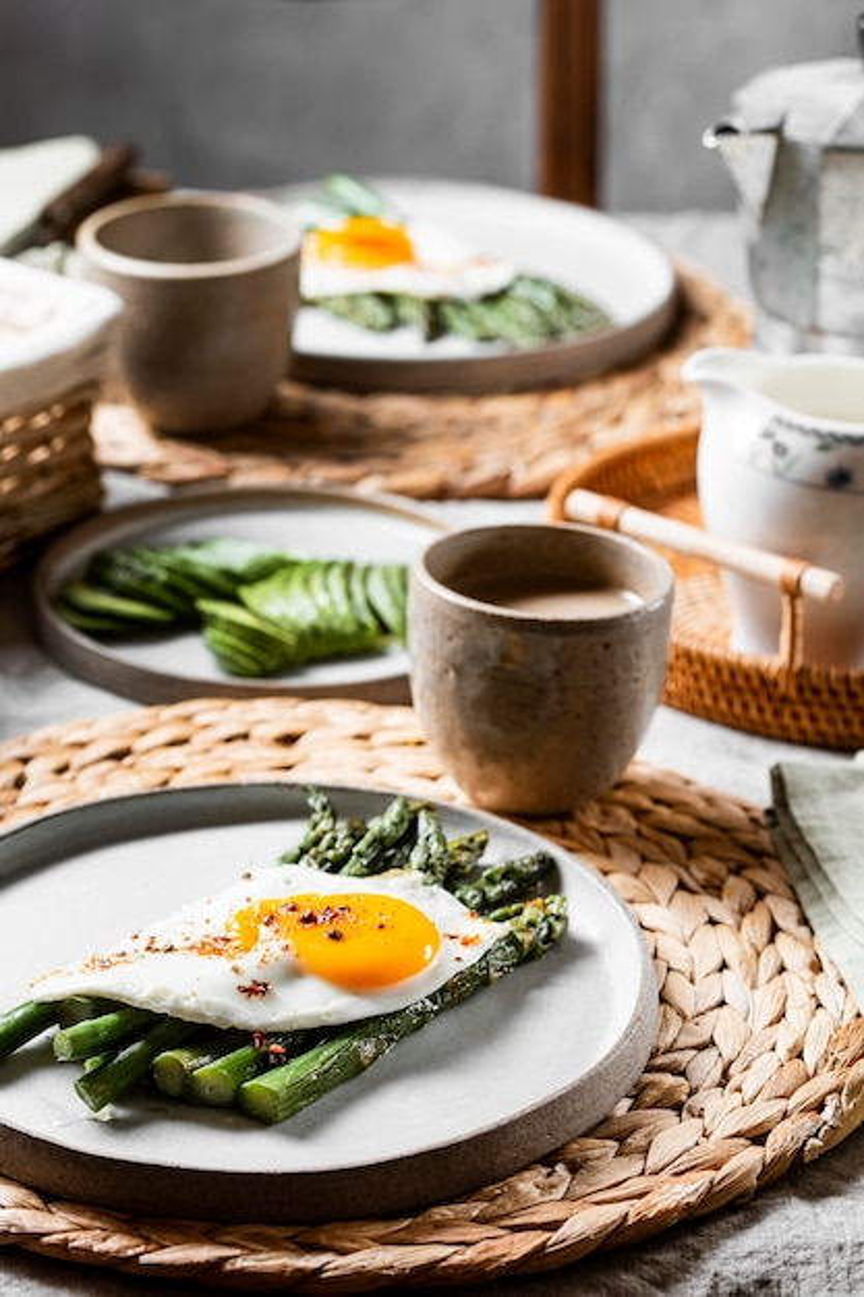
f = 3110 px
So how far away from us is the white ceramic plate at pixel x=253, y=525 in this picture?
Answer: About 132.1 centimetres
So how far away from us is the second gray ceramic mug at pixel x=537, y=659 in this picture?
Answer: About 104.0 centimetres
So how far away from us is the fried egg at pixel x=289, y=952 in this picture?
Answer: About 94.0 centimetres
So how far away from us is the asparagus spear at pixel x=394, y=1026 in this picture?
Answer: About 94.1 centimetres
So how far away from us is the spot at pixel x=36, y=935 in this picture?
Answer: About 98.8 centimetres
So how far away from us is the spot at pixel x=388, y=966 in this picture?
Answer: About 94.4 centimetres
